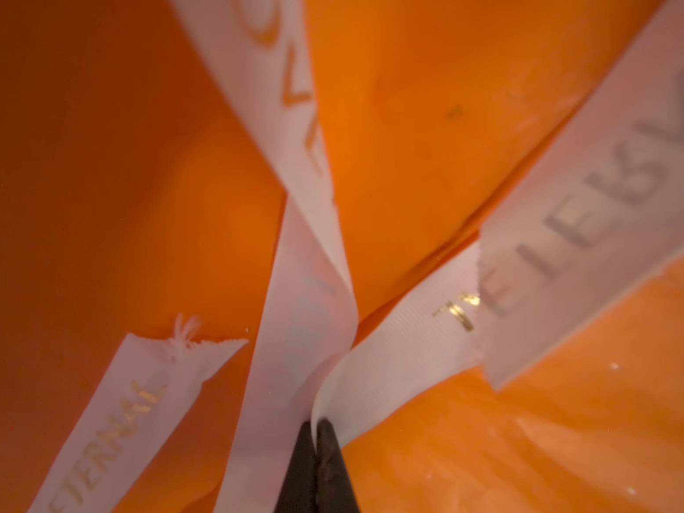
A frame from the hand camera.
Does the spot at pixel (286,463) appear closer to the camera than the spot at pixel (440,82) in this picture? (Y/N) N
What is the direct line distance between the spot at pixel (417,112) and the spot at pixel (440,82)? The distance is about 0.7 cm.
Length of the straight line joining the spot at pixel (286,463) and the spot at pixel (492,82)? roughly 12.2 cm
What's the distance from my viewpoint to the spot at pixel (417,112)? I'd estimate 6.9 cm.
